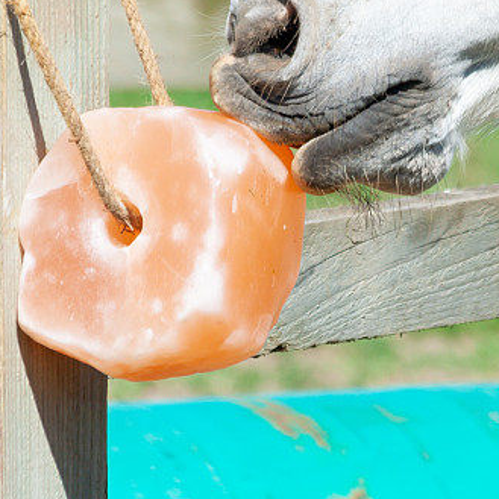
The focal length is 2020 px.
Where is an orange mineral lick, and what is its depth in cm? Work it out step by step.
Position in the image: (176, 249)
Edge pixels: (21, 322), (291, 173)
Span in pixels = sqrt((291 - 21)^2 + (322 - 173)^2) = 308 px
Real span ≈ 16.0 cm
Distance = focal length * real span / span in pixels = 2020 * 16.0 / 308 = 104.9 cm
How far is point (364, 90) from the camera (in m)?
1.178
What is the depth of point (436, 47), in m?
1.200
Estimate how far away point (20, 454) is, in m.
1.090
